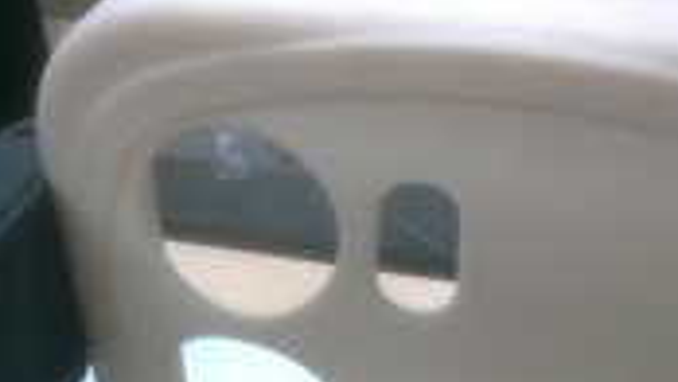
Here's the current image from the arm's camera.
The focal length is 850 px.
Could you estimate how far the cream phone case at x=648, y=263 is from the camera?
7.0 cm
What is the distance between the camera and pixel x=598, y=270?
7.1 cm
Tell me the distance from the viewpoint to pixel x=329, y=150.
7.3 cm
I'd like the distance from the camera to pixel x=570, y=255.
7.1 cm
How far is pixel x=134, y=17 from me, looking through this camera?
7.3 cm
